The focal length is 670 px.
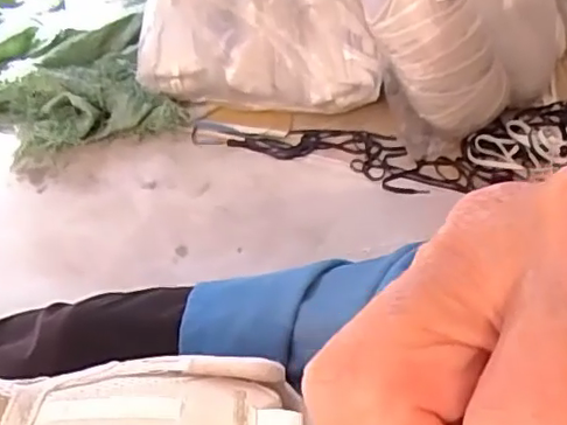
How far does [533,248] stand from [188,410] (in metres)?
0.220

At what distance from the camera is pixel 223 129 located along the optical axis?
112.0 centimetres

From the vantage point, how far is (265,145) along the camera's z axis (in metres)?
1.108

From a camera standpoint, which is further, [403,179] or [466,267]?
[403,179]

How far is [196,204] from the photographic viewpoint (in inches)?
39.69

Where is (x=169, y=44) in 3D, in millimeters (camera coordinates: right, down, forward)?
(-187, -279, 1121)

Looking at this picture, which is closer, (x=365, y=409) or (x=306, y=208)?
(x=365, y=409)

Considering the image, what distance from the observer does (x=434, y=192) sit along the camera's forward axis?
103.1 cm

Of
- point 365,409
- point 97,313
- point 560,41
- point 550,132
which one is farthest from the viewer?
point 560,41

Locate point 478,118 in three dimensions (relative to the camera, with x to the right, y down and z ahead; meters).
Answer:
(0.320, -0.154, 1.075)

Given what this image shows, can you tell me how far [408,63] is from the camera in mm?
1025

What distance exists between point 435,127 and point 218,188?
1.219 ft

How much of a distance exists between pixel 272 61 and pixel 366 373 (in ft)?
3.536

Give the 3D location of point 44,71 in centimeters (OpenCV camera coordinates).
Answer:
(-41.2, -24.5, 118.7)

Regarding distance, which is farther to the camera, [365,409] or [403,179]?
[403,179]

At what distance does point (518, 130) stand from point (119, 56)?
0.728 m

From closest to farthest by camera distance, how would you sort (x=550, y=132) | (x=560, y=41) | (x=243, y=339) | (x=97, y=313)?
1. (x=243, y=339)
2. (x=97, y=313)
3. (x=550, y=132)
4. (x=560, y=41)

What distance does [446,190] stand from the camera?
1028 millimetres

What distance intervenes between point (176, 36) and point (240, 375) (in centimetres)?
89.3

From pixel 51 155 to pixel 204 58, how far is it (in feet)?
0.950

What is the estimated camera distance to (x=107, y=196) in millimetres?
1022

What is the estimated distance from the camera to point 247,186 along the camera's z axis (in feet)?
3.373

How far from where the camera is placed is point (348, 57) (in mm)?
1138
